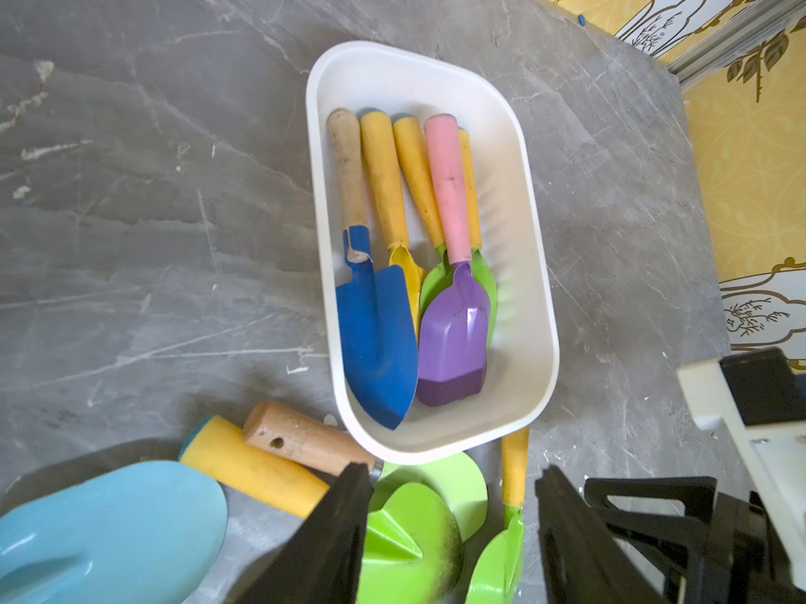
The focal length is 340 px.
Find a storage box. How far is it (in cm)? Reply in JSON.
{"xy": [394, 78], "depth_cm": 23.9}
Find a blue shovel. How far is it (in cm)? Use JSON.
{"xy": [378, 334], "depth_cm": 21.6}
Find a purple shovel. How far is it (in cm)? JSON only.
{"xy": [452, 334], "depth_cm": 24.1}
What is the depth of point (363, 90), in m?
0.24
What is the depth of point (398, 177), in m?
0.25
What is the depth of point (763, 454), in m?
0.16
